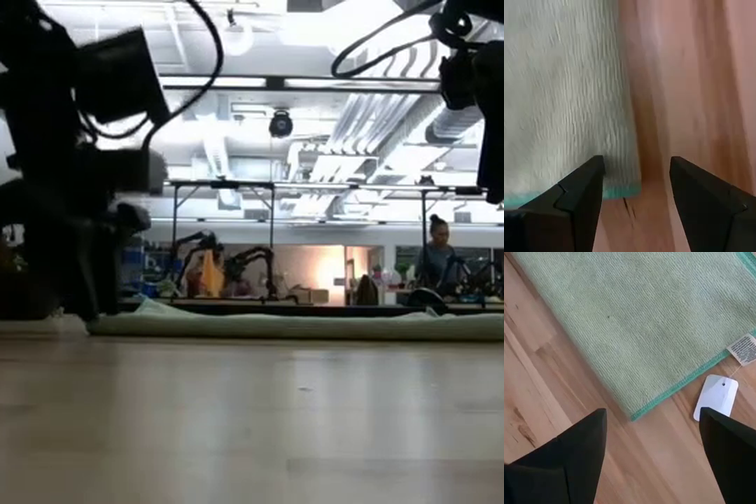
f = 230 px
For the fingertips to meet the cloth at 514,105, what sideways, vertical and forward/back shift is required? Answer in cm. Number only. Positive means left and down and forward. -> (6.8, -2.5, 2.3)
